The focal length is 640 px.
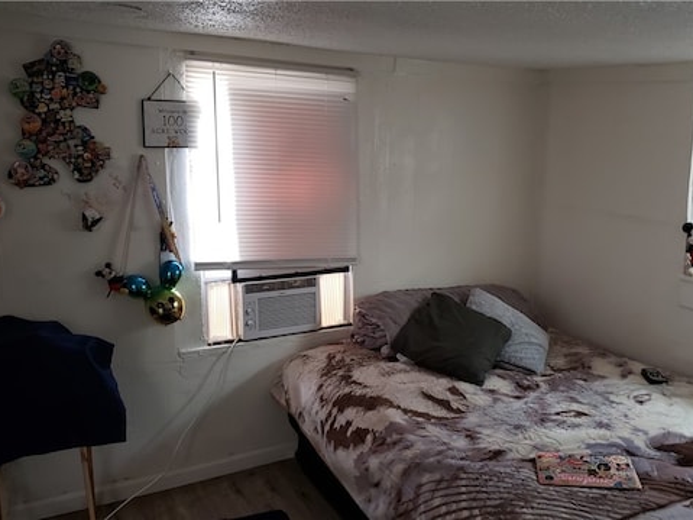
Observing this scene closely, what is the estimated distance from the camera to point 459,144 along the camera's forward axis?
140 inches

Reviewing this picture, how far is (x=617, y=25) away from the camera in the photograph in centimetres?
198

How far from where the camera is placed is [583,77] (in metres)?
3.47

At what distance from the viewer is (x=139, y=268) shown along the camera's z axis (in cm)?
287

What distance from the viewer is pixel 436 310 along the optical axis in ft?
10.4

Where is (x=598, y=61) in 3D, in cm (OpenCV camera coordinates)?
(121, -95, 303)

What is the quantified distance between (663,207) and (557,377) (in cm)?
99

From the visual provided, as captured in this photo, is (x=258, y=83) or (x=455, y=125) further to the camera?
(x=455, y=125)

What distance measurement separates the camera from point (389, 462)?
7.39 ft

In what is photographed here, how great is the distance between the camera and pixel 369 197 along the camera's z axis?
334 centimetres

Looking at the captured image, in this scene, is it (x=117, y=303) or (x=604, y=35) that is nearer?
(x=604, y=35)

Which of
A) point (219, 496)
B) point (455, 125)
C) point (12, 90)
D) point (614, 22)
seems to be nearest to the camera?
point (614, 22)

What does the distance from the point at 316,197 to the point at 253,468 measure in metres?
1.38

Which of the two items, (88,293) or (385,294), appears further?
(385,294)

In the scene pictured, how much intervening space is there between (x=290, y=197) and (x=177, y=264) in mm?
625

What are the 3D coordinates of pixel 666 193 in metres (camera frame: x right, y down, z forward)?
(1.56, -0.33, 3.07)

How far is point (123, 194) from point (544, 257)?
2435 millimetres

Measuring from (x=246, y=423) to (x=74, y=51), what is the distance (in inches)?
72.7

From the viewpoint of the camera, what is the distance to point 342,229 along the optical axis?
327 centimetres

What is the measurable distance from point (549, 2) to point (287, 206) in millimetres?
1701

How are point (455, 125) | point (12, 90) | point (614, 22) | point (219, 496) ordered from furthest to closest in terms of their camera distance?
point (455, 125) → point (219, 496) → point (12, 90) → point (614, 22)

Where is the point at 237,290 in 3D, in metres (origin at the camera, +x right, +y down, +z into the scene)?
(-0.52, 0.15, 3.09)

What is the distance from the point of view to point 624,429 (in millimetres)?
2420
